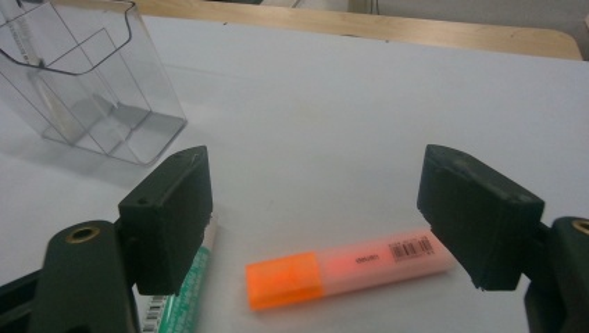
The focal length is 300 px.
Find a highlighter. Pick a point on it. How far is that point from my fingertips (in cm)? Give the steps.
Where the fingertips would meet: pixel (318, 184), depth ≈ 11.2 cm
Highlighter: pixel (303, 276), depth ≈ 16.1 cm
Ahead = object depth − fingertip depth = 16.1 − 11.2 = 4.9 cm
Right of the fingertips ≈ -0.4 cm
Down from the fingertips ≈ 5.3 cm
Distance = √(ahead² + right² + down²) = √(4.9² + (-0.4)² + 5.3²) = 7.2 cm
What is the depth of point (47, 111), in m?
0.224
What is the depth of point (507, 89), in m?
0.269
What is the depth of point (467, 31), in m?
0.374
